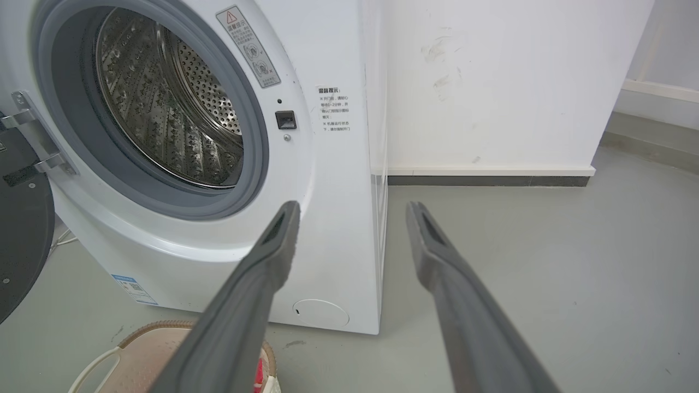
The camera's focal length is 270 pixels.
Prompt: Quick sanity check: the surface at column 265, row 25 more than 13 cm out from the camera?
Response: yes

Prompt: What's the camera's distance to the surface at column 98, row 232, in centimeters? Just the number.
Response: 50.1

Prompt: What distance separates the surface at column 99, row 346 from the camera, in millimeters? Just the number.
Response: 608

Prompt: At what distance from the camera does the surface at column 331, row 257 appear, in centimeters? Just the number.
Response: 42.6

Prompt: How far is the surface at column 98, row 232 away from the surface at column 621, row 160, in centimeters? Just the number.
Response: 164.2

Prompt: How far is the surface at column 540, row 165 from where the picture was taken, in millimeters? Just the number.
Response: 888

